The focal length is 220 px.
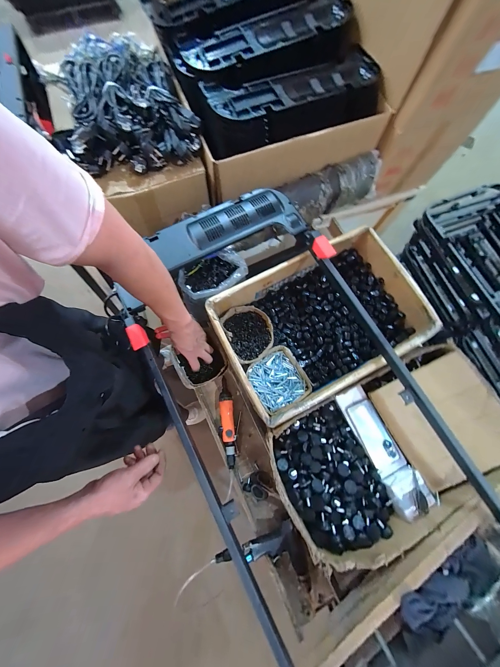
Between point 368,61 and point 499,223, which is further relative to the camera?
point 499,223

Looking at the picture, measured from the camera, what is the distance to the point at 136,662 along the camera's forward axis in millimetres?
849

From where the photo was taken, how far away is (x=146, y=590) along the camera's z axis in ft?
3.332

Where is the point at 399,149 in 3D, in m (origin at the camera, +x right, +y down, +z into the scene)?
(0.497, -0.609, 0.744)

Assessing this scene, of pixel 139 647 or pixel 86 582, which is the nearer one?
pixel 139 647

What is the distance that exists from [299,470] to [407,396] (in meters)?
0.310

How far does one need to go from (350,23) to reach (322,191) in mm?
431

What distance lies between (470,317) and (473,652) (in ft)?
3.450

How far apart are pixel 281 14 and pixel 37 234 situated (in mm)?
892

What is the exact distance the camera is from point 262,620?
37.5cm

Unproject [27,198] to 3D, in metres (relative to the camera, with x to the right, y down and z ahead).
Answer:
(-0.200, -0.121, 0.202)

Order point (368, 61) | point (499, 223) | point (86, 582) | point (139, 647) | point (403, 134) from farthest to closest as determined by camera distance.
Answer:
1. point (499, 223)
2. point (86, 582)
3. point (139, 647)
4. point (403, 134)
5. point (368, 61)

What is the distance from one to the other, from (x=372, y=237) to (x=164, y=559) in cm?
169.9

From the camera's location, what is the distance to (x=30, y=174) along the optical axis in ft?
0.637

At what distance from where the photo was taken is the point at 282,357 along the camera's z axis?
0.667 m

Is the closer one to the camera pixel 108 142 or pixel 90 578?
pixel 108 142

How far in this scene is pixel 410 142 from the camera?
28.36 inches

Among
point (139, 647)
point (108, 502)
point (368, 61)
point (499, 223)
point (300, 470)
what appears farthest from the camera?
point (499, 223)

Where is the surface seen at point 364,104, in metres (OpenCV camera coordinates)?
(0.305, -0.607, 0.596)

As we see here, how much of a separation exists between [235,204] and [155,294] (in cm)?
33.1

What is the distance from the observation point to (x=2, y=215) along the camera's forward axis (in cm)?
20.1

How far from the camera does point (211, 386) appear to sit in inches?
28.43

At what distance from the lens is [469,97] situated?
0.596 meters
